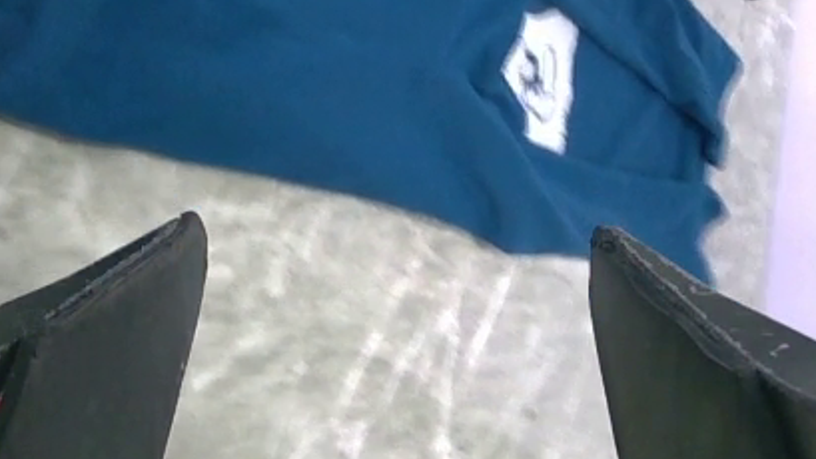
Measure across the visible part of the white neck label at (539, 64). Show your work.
Physical size ≈ 8.2 cm
Edges: (534, 142), (543, 13)
Size in pixels = √((543 - 534)² + (142 - 13)²) = 129 px
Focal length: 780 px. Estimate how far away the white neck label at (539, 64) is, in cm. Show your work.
Distance from the camera = focal length × physical size / size in pixels = 780 × 8.2 / 129 = 49.6 cm
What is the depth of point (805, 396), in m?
0.07
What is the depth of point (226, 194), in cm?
33.1
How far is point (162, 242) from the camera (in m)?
0.13
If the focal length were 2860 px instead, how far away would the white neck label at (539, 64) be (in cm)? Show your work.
Distance from the camera = focal length × physical size / size in pixels = 2860 × 8.2 / 129 = 181.8 cm
